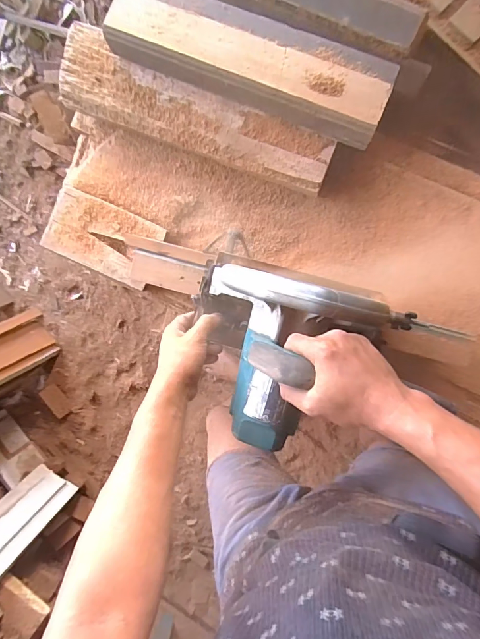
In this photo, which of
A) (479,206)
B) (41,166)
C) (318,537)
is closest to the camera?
(318,537)

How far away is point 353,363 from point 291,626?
0.214 m

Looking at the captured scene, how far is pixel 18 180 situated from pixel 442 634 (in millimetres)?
1545

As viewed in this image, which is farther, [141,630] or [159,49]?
[159,49]

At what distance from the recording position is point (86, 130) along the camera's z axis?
0.721 metres

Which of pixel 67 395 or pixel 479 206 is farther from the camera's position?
pixel 67 395

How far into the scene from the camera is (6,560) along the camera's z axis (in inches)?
40.86

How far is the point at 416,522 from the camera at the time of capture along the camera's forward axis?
1.391 ft

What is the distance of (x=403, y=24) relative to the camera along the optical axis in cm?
53.7

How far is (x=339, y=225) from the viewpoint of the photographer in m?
0.654

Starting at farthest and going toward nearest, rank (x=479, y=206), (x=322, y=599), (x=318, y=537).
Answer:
(x=479, y=206), (x=318, y=537), (x=322, y=599)

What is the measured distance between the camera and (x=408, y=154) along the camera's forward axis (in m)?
0.646

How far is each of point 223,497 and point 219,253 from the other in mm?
386

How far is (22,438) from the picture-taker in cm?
139.7

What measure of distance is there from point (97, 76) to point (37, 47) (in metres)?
0.825

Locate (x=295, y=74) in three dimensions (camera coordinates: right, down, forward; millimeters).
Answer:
(78, -344, 549)

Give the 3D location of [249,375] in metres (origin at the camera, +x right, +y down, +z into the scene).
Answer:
(0.012, 0.069, 0.486)

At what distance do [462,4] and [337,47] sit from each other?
23.6cm

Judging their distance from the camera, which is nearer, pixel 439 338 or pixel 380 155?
pixel 439 338

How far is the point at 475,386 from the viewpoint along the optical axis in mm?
647

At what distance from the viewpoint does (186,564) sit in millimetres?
1360

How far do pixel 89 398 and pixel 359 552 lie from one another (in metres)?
1.208

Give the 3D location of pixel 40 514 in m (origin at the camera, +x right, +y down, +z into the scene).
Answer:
(-0.593, 0.581, 1.162)
